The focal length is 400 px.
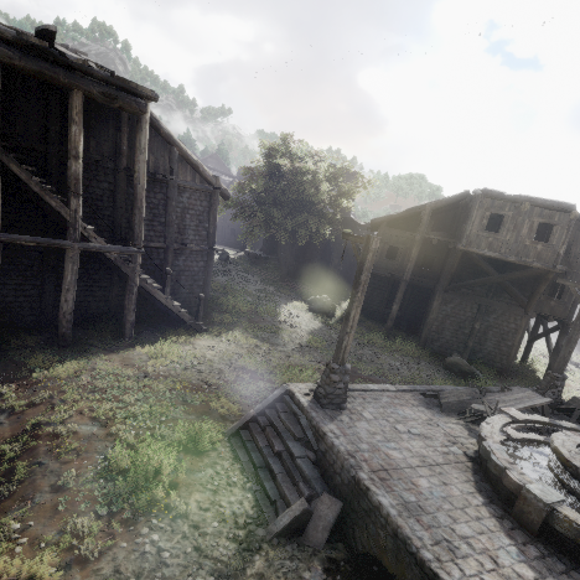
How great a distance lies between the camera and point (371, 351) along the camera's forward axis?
22.2 m

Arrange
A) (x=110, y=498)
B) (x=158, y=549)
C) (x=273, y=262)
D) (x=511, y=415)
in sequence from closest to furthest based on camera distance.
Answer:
(x=158, y=549), (x=110, y=498), (x=511, y=415), (x=273, y=262)

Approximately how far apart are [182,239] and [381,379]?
11.6m

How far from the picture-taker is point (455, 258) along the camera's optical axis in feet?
72.7

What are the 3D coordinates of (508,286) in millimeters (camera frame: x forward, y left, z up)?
(22253, -12272, 84)

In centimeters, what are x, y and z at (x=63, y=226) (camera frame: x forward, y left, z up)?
(1548, 858, 234)

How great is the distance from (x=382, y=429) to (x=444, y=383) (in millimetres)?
10402

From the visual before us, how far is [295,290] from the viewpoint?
106ft

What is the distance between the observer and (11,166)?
12340 mm

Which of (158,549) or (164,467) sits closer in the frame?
(158,549)

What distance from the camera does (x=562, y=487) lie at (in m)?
8.34

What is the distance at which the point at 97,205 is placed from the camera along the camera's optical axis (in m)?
16.4

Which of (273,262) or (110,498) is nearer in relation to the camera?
(110,498)

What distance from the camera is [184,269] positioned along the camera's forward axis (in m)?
20.0

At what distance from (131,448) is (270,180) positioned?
910 inches

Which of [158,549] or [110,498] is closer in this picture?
[158,549]

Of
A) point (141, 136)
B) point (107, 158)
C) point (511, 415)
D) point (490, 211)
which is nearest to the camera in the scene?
point (511, 415)

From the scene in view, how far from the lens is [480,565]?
20.6ft

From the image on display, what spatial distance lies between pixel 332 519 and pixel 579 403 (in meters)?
12.0

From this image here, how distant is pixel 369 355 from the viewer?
21.7 meters

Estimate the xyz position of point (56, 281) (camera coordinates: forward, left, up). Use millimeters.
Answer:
(15871, 9221, 245)

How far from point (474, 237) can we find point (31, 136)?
2011 centimetres

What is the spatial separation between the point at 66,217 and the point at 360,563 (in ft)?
44.0
